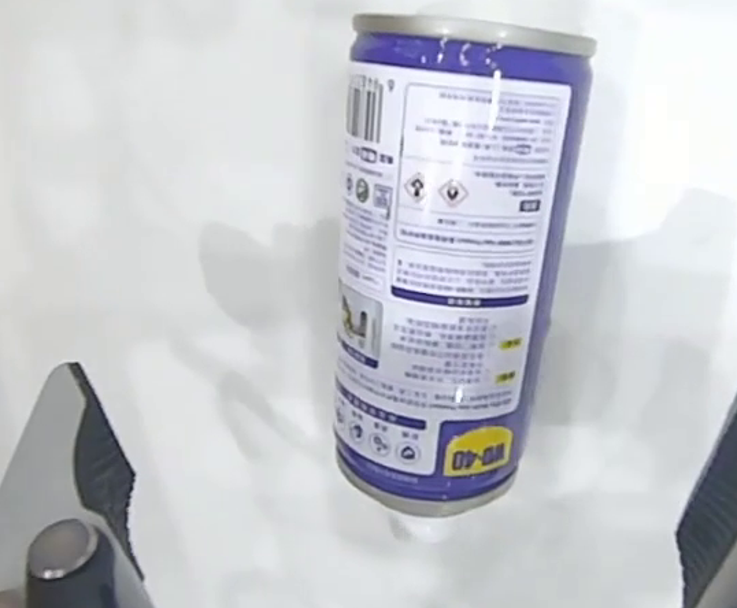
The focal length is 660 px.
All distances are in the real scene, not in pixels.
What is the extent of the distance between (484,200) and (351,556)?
5.08 inches

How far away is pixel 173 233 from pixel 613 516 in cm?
14.2

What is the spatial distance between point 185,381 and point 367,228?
9.6cm

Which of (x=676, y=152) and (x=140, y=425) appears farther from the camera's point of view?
(x=140, y=425)

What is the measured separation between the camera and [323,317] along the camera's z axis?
0.186 meters

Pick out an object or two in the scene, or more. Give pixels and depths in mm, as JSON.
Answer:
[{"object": "blue cylindrical metal can", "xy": [450, 243], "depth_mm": 125}]

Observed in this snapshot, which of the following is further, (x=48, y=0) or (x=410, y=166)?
(x=48, y=0)

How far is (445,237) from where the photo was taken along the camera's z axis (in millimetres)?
125

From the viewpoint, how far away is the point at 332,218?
0.175m

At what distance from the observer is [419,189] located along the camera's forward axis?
0.123 meters

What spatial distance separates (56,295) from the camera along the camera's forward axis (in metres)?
0.208

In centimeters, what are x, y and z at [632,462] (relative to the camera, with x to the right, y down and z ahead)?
(6.8, 4.4, 16.9)

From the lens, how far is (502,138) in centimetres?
11.7

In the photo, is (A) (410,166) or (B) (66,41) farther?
(B) (66,41)

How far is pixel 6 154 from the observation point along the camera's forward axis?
195 millimetres

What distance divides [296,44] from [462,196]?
68mm

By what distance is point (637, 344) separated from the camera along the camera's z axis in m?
0.159

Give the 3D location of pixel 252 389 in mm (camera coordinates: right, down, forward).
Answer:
(-34, 27, 197)
